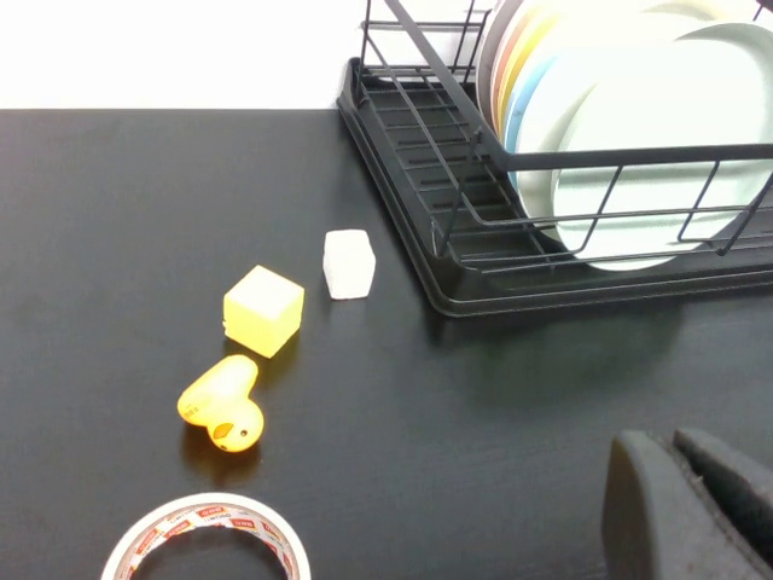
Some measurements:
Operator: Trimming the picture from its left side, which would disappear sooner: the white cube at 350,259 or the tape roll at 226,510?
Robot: the tape roll
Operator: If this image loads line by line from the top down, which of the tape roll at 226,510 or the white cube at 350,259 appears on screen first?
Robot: the white cube
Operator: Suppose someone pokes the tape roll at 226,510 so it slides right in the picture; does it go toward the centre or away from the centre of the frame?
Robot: toward the centre
